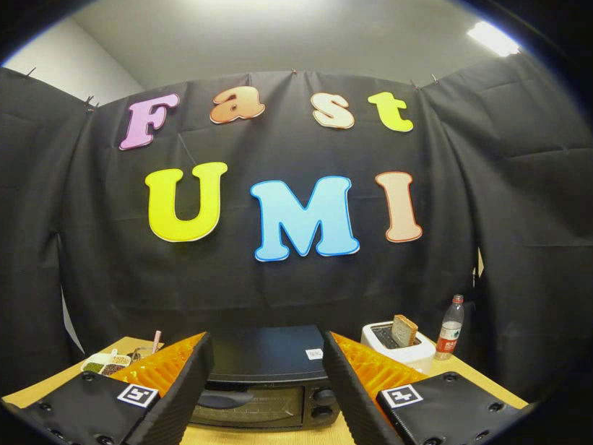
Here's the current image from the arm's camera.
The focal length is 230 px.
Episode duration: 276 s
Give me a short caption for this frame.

Gripper facing a toaster oven below colourful letters

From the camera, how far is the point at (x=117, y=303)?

About 617 mm

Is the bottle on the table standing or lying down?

Standing upright

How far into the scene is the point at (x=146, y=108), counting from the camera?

About 802 mm

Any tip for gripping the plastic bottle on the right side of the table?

Grip it around the body with light force so it doesn't crush or tip over.

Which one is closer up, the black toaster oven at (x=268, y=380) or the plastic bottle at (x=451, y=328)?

The black toaster oven

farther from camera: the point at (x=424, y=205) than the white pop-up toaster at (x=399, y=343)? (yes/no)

Yes

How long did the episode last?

276 s

